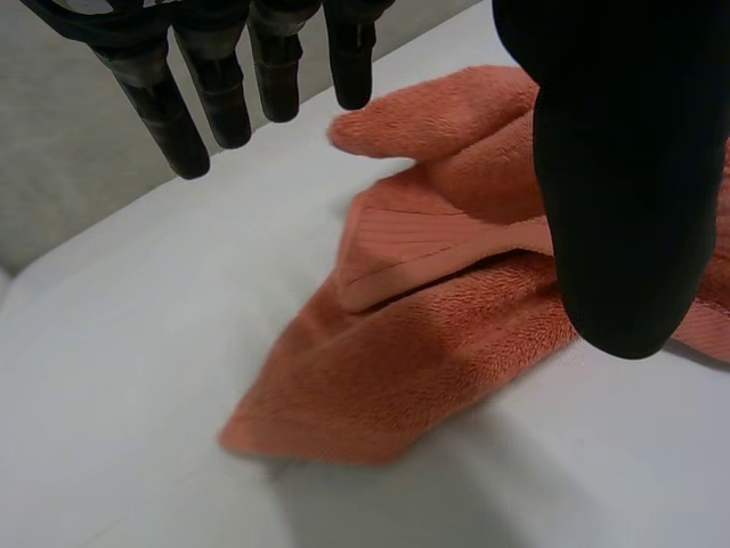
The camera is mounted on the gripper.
Operator: Point to the towel, then give the depth in cm. Format: JSON
Robot: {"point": [422, 344], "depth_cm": 25.4}
Operator: I'd like to know the distance between the spot at [431, 429] and the spot at [463, 340]. [cm] Format: JSON
Robot: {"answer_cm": 5.2}
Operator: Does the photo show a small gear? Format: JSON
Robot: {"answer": false}
